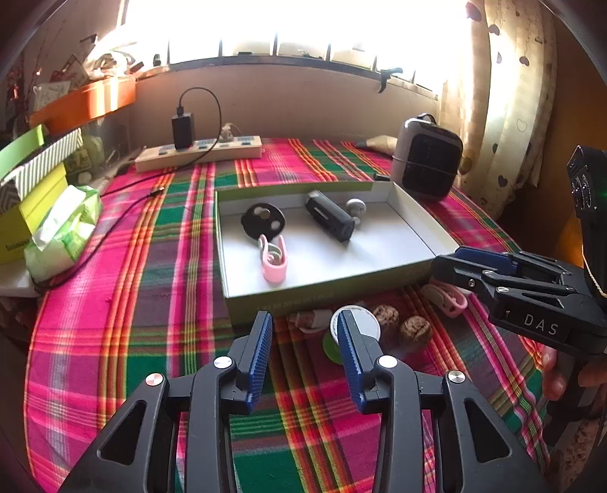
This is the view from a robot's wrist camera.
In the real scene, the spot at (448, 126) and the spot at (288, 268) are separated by 24 in, point to point.
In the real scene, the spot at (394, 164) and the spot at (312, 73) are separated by 14 in, point to point.
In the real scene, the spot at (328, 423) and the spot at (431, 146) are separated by 15 in, point to point.
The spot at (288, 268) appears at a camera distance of 8 in.
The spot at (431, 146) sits 11 in from the camera.
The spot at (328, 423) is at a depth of 5 in.
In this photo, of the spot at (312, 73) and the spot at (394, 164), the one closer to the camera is the spot at (394, 164).
